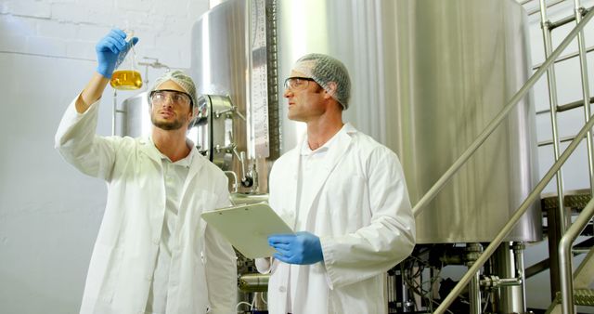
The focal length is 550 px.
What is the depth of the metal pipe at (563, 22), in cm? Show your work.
Edge pixels: (548, 27), (575, 17)
True size: about 13.8 cm
Size in pixels = sqrt((575 - 548)^2 + (27 - 17)^2) = 29 px
Depth = focal length * true size / size in pixels = 550 * 13.8 / 29 = 261.7 cm
